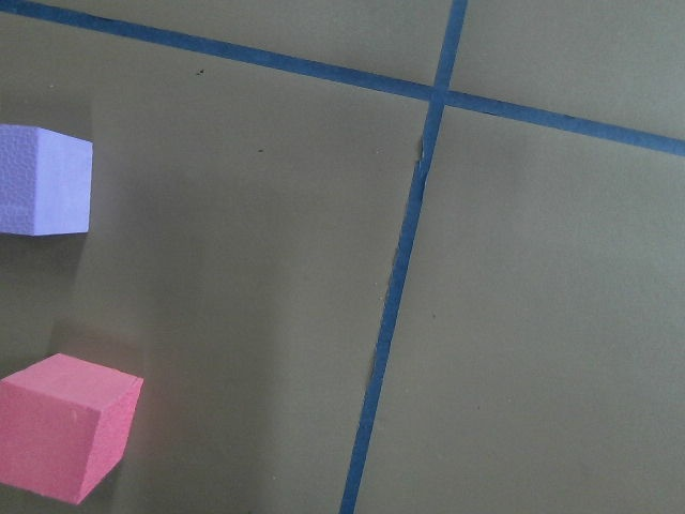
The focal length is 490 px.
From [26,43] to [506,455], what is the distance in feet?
1.420

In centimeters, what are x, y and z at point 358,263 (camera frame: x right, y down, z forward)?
(1.0, 0.6, 33.9)

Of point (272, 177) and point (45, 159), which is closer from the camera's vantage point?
point (45, 159)

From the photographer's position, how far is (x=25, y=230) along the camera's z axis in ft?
0.921

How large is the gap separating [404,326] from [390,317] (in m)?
0.011

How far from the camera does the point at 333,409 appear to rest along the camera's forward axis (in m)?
0.346

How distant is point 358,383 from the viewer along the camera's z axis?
345 millimetres

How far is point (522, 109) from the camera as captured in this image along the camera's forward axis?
0.332 m

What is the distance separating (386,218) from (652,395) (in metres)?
0.224

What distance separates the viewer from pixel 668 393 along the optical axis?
13.63 inches

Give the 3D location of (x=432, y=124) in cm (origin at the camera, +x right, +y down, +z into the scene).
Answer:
(6.0, -8.8, 33.3)

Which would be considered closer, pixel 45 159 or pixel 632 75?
pixel 45 159

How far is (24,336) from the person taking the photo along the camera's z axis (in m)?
0.342

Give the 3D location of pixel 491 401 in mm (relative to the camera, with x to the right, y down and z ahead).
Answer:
(103, 102, 346)

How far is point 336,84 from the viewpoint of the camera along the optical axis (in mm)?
331

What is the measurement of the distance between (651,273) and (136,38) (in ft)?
1.258

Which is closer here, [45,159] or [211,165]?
[45,159]

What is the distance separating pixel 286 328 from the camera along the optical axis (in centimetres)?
34.2

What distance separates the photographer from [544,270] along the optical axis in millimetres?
340

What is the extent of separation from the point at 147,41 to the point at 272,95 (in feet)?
0.297

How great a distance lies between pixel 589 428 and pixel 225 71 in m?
0.352
